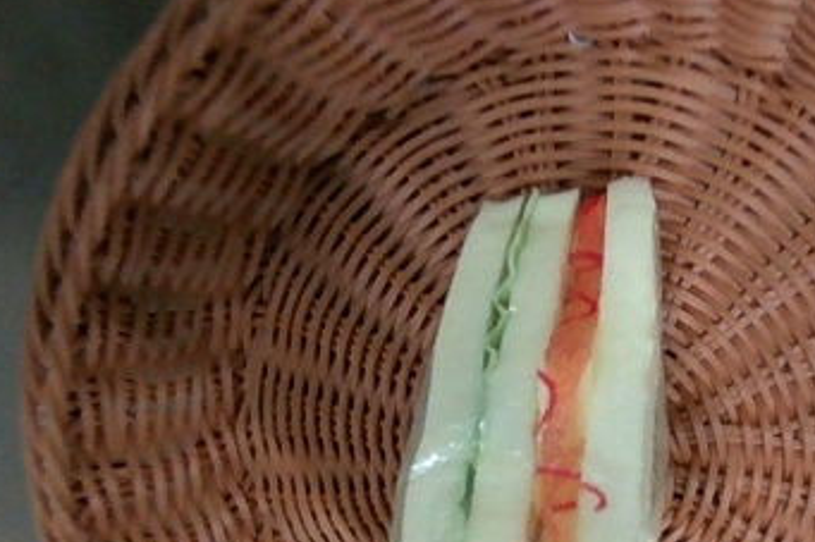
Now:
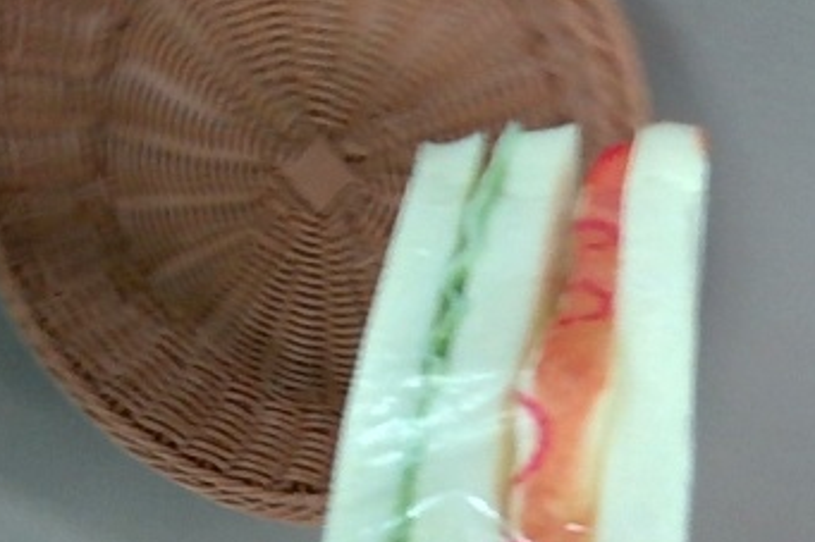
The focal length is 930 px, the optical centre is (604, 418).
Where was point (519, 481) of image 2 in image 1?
moved
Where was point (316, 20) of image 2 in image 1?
[690, 246]
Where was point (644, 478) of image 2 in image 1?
moved
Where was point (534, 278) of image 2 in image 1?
moved
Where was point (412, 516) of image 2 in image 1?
moved
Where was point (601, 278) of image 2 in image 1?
moved
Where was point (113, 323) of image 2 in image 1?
[178, 522]
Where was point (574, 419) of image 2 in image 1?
moved
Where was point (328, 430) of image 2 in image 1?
out of view
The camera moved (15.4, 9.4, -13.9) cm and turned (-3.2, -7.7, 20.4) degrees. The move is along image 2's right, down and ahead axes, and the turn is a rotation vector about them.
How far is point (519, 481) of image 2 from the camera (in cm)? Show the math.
In image 1: it moved, so can't triangulate
Estimated depth ≈ 11.1 cm
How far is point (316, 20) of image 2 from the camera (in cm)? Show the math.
In image 1: (690, 246)
Lens distortion: small
Corrected for the turn = (690, 246) rotated by (3.2, 7.7, -20.4) degrees = (740, 147)
Parallax in x = 740 - 316 = 424 px
Pixels from centre = 740 - 604 = 136 px
Depth = (focal length · move right - pixels from centre · move ahead) / parallax = (930 · 15.4 - 136 · (-13.9)) / 424 = (14322 - (-1890.4)) / 424 = 16212.4 / 424 = 38.2 cm
